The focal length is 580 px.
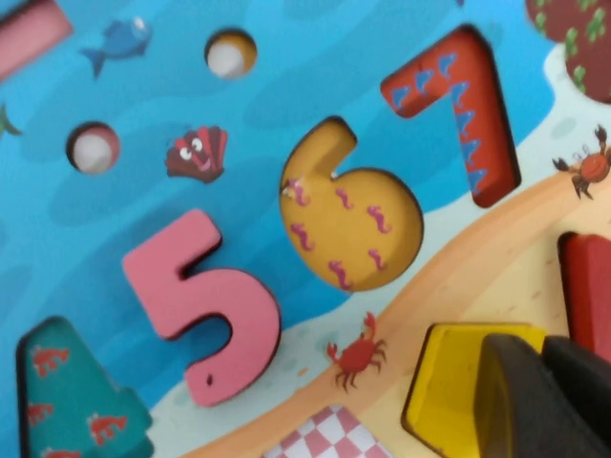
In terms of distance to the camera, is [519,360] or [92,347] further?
[92,347]

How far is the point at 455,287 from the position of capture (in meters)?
0.13

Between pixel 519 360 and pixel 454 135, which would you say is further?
pixel 454 135

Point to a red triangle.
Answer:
(587, 286)

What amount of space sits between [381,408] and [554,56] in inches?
3.57

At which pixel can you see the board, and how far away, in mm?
(477,276), 131 mm

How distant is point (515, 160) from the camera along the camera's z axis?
134 mm

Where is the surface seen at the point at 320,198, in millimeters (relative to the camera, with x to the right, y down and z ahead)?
(3, -8, 134)

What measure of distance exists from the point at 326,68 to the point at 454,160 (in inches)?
1.45

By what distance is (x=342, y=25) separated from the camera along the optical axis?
5.41 inches

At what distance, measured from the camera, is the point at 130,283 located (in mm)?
130

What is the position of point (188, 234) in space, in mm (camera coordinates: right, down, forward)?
(-26, 0, 125)

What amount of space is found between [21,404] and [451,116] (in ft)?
0.38

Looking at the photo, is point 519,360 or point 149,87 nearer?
point 519,360

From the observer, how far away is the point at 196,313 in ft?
0.41

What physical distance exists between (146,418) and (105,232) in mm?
42

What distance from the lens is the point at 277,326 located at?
0.405 ft

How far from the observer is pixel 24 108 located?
135 millimetres

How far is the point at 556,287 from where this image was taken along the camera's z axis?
0.428 feet
